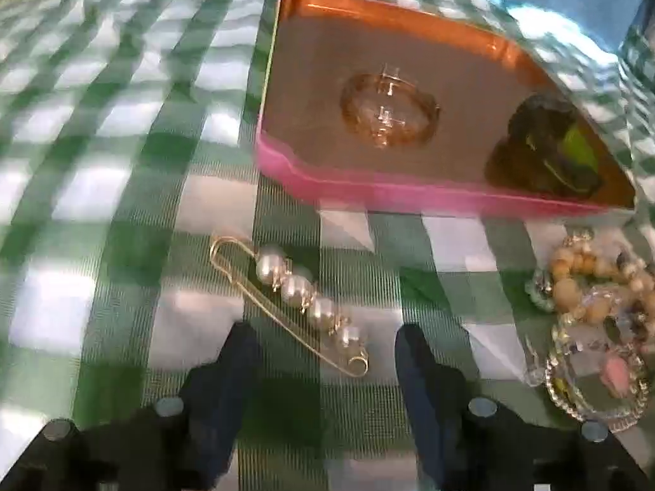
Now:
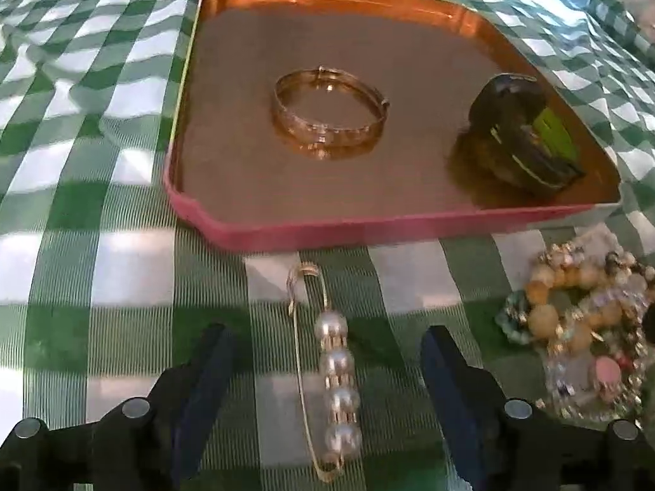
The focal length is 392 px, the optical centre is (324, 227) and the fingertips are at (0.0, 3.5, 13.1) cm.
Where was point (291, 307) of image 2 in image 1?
[356, 250]
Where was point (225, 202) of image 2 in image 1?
[306, 161]
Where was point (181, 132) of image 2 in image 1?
[268, 106]
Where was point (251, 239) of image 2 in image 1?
[329, 191]
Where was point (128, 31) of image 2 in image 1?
[208, 22]
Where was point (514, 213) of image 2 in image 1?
[543, 203]
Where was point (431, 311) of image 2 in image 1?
[472, 272]
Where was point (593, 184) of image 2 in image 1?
[611, 191]
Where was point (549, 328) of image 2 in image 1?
[569, 301]
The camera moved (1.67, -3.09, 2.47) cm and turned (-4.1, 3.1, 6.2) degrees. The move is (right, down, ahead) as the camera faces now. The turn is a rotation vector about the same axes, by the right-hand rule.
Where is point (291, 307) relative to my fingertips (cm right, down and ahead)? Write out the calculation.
In image 1: (356, 250)
Lens distortion: small
Without the rotation = (356, 250) rotated by (4.1, -3.1, -6.2) degrees = (335, 220)
Parallax in y = 220 − 307 = -87 px
Pixels from centre = 220 − 227 = -7 px
Depth = (focal length × move down − pixels from centre × move ahead) / parallax = (392 × (-3.09) − (-7) × 2.47) / (-87) = (-1211.28 − (-17.29)) / (-87) = -1193.99 / (-87) = 13.7 cm
Right of the camera = (x − centre x) × depth / focal length = (291 − 324) × 13.7 / 392 = -1.2 cm
Down from the camera = (y − centre y) × depth / focal length = (307 − 227) × 13.7 / 392 = 2.8 cm
From the fingertips = (right, down, depth) − fingertips = (-1.2, 2.8, 13.7) − (0.0, 3.5, 13.1) = (-1.2, -0.7, 0.6) cm
Between the fingers? maybe
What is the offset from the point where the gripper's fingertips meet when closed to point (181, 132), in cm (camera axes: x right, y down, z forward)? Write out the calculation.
In image 1: (268, 106)
Lens distortion: small
Without the rotation = (268, 106) rotated by (4.1, -3.1, -6.2) degrees = (230, 81)
Parallax in y = 81 − 132 = -51 px
Pixels from centre = 81 − 227 = -146 px
Depth = (focal length × move down − pixels from centre × move ahead) / parallax = (392 × (-3.09) − (-146) × 2.47) / (-51) = (-1211.28 − (-360.62)) / (-51) = -850.66 / (-51) = 16.7 cm
Right of the camera ≈ -6.5 cm
Down from the camera ≈ -4.3 cm
From the fingertips = (right, down, depth) − fingertips = (-6.5, -4.3, 16.7) − (0.0, 3.5, 13.1) = (-6.5, -7.8, 3.6) cm
Between the fingers? no
